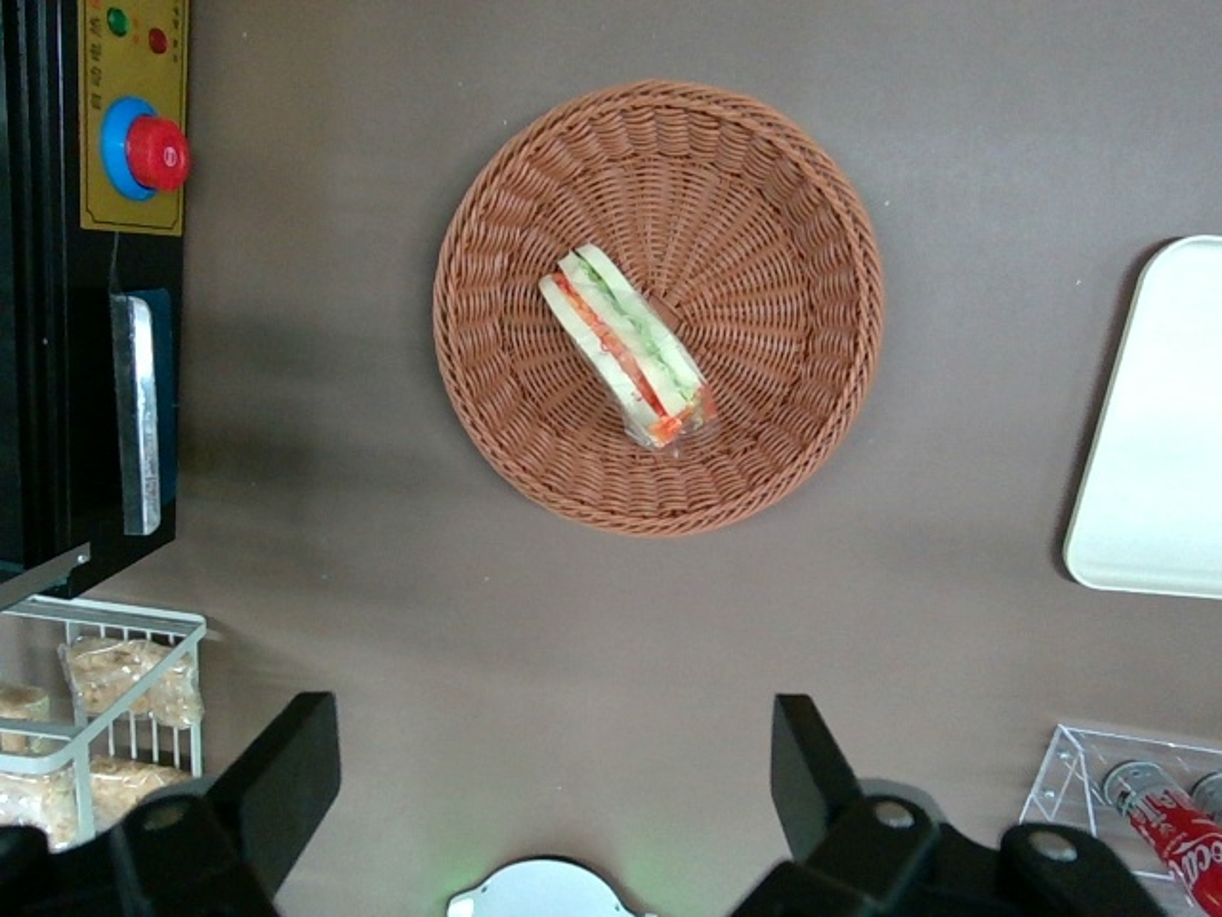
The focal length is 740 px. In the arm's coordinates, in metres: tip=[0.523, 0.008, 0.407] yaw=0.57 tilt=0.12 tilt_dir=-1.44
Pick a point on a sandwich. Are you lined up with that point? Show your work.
Sandwich: at (627, 350)
Going straight down, the gripper lands at: (622, 393)
Gap right in the image ≈ 0.007 m
Gap up in the image ≈ 0.043 m
Image right, in the arm's axes = (cos(yaw), sin(yaw)) = (cos(0.57), sin(0.57)) = (0.842, 0.540)
Image up, in the arm's axes = (-sin(yaw), cos(yaw)) = (-0.540, 0.842)
Move = gap right · image right + gap up · image up = 0.007 · (0.842, 0.540) + 0.043 · (-0.540, 0.842) = (-0.017, 0.040) m
Target = tip + move = (0.523, 0.008) + (-0.017, 0.040) = (0.506, 0.048) m
Distance to move = √((-0.017)² + 0.040²) = 0.043 m
Lined up (within 0.02 m)? 0.043 ≥ 0.02, so no
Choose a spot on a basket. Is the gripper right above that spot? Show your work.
Basket: at (802, 232)
Going straight down, the gripper lands at: (622, 393)
Gap right in the image ≈ 0.122 m
Gap up in the image ≈ 0.113 m
Image right, in the arm's axes = (cos(yaw), sin(yaw)) = (cos(0.57), sin(0.57)) = (0.842, 0.540)
Image up, in the arm's axes = (-sin(yaw), cos(yaw)) = (-0.540, 0.842)
Move = gap right · image right + gap up · image up = 0.122 · (0.842, 0.540) + 0.113 · (-0.540, 0.842) = (0.042, 0.161) m
Target = tip + move = (0.523, 0.008) + (0.042, 0.161) = (0.565, 0.169) m
Distance to move = √(0.042² + 0.161²) = 0.166 m
Lined up (within 0.02 m)? 0.166 ≥ 0.02, so no
